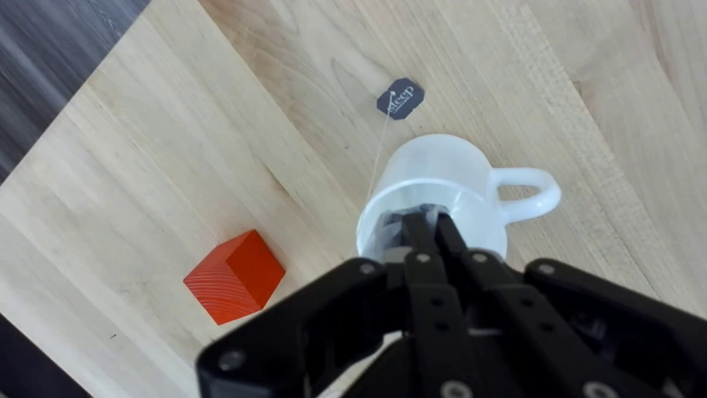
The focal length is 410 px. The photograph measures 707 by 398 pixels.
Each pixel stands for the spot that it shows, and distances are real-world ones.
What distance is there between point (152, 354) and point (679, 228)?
0.52 metres

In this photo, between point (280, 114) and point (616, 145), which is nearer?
point (616, 145)

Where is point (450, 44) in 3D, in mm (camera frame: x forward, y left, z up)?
(254, -59, 98)

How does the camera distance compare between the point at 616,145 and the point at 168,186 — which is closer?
the point at 616,145

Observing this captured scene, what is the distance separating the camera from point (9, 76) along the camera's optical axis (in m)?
1.47

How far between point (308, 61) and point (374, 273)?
0.20 metres

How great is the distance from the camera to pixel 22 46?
139.8 centimetres

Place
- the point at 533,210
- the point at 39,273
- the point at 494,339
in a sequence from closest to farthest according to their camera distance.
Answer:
1. the point at 494,339
2. the point at 533,210
3. the point at 39,273

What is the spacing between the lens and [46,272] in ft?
1.47

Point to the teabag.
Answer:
[390,229]

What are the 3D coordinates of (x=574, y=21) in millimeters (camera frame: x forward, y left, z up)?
(233, -125, 103)

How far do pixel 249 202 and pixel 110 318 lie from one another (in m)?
0.26

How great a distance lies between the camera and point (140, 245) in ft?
1.30

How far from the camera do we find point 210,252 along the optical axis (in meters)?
0.36

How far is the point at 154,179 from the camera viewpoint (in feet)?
1.17

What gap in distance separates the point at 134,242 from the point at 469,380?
1.316 ft

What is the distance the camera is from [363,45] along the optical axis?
0.873ft

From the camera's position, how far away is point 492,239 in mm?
205
